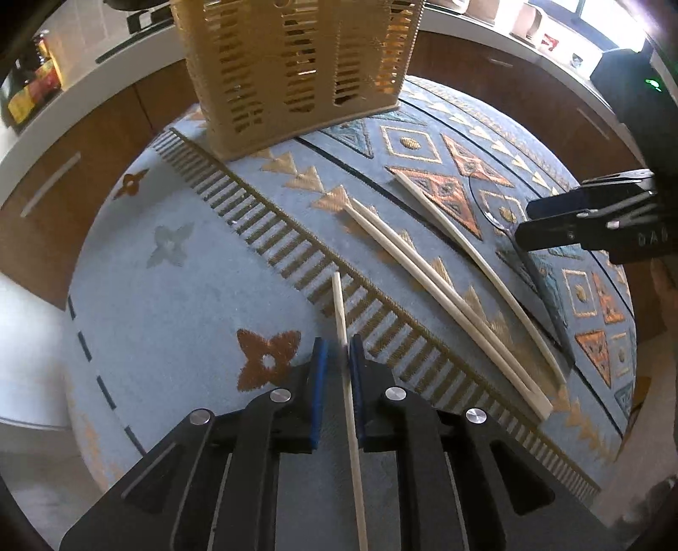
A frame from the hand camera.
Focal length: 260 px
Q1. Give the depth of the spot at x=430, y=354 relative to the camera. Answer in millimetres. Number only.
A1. 131

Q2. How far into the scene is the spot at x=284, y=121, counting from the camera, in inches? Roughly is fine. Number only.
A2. 7

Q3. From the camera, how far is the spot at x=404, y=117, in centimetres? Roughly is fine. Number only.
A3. 21

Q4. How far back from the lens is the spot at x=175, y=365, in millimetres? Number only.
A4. 119

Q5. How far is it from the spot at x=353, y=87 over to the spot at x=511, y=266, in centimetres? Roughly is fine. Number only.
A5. 19

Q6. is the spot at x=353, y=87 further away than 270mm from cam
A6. no

